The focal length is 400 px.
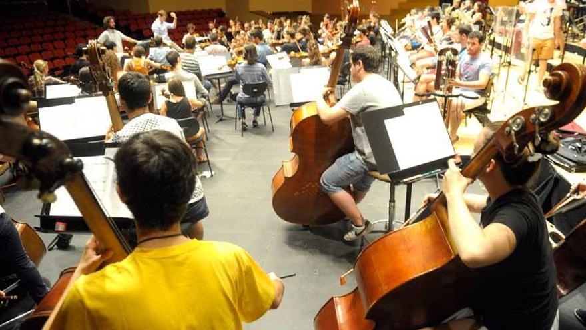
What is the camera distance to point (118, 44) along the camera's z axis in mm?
8211

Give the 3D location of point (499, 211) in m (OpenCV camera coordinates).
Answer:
(0.78, 0.17, 1.50)

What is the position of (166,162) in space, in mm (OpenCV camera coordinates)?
(-358, -8, 1133)

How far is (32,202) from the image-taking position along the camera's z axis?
14.7 ft

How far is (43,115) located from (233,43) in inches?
285

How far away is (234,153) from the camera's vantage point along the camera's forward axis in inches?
219

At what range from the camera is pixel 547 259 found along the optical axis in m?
1.54

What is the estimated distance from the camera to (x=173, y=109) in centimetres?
459

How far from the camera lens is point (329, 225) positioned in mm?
3701

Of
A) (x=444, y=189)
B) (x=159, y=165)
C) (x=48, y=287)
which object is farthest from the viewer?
(x=48, y=287)

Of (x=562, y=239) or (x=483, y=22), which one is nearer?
(x=562, y=239)

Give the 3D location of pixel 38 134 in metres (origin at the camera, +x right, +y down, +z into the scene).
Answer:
(-0.61, -0.07, 0.96)

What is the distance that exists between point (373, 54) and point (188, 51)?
5015 millimetres

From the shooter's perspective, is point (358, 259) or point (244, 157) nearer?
point (358, 259)

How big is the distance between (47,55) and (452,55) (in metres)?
10.8

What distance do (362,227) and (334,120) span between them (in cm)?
92

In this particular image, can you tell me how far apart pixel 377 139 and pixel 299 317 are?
4.33 feet

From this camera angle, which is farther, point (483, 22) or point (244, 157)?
point (483, 22)

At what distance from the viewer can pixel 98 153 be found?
220 centimetres

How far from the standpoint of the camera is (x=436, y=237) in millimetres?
1711

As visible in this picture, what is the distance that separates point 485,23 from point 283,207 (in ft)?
29.5

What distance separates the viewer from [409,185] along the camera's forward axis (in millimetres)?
2936

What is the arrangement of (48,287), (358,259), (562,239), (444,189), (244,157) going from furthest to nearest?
(244,157) > (48,287) > (562,239) > (358,259) > (444,189)
